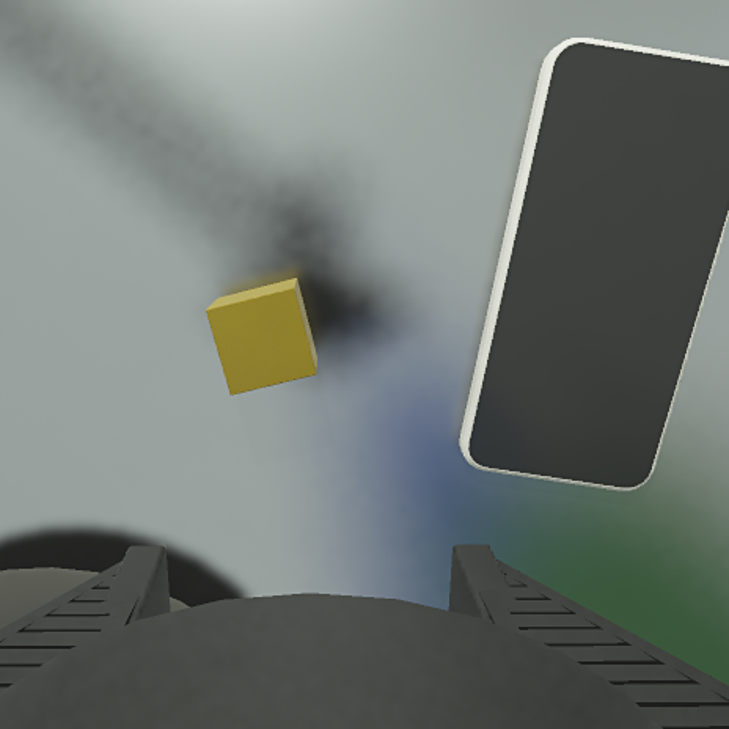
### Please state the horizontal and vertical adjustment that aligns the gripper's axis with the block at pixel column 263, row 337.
15 mm to the left, then 19 mm up.

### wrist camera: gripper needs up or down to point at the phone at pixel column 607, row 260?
Up.

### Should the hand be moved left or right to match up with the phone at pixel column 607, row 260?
Right.

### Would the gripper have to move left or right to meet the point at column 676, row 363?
Right.

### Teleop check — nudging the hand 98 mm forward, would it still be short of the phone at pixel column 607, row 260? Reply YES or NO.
YES.

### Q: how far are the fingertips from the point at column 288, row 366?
115 mm.

